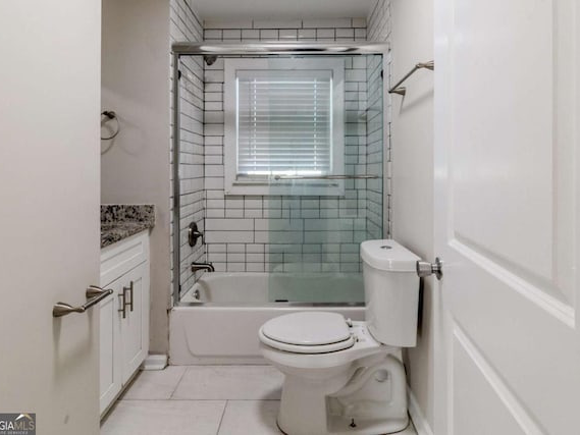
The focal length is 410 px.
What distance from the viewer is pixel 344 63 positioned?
8.40ft

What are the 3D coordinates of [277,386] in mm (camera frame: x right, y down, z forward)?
(-66, 924, 2236)

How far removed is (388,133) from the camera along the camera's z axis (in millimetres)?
2411

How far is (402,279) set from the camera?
1695 mm

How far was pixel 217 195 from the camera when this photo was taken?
10.8 ft

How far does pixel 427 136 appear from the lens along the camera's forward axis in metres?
1.70

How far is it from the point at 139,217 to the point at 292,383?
51.0 inches

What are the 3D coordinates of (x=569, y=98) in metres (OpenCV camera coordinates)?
(0.33, -0.14, 0.47)

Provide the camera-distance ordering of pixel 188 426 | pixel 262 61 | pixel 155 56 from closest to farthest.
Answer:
1. pixel 188 426
2. pixel 155 56
3. pixel 262 61

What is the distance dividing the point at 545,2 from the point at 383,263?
126cm

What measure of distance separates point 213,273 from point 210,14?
2.00 meters

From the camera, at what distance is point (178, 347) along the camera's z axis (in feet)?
8.14

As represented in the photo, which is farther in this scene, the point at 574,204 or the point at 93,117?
the point at 93,117

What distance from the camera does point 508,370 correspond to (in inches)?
24.6

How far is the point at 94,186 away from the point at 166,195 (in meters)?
1.39

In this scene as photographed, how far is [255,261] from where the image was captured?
326 centimetres

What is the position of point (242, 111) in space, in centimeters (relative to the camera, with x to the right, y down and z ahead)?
(-34, -76, 294)

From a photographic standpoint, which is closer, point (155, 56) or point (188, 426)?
point (188, 426)

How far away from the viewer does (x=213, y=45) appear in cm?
251

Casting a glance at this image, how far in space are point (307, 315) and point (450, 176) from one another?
4.18 ft

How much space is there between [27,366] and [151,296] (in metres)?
1.69

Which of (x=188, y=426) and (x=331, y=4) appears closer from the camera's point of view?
(x=188, y=426)

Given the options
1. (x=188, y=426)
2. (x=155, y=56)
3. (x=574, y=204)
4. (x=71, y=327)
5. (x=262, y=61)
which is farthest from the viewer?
(x=262, y=61)
